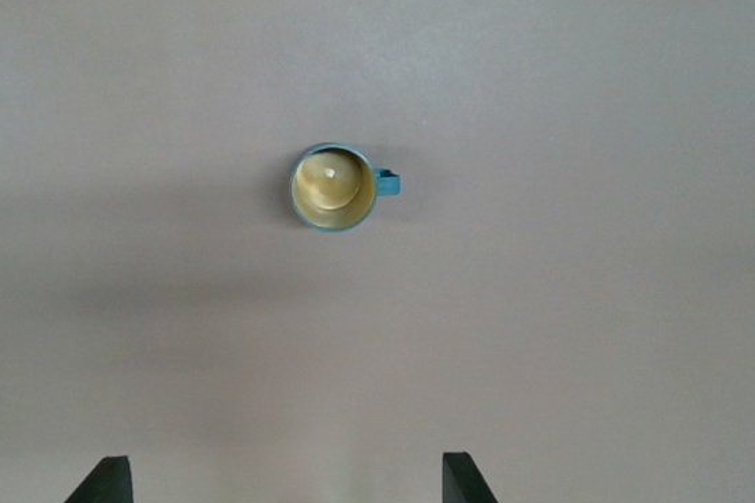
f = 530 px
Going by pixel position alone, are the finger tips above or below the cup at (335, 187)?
below

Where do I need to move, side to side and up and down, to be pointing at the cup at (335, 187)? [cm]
3.0 centimetres right, then 10.3 centimetres up

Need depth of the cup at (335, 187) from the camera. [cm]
57.8 centimetres

